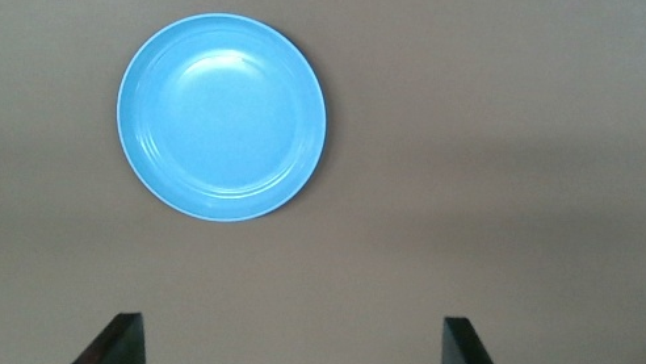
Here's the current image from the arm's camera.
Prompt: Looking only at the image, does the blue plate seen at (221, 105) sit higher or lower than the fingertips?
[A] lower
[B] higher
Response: B

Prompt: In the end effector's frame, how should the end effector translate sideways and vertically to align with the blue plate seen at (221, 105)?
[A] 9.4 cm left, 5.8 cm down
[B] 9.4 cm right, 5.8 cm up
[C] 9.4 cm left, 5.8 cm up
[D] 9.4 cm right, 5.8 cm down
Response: C

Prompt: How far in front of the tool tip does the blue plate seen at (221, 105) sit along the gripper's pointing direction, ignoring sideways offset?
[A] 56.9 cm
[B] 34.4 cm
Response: B

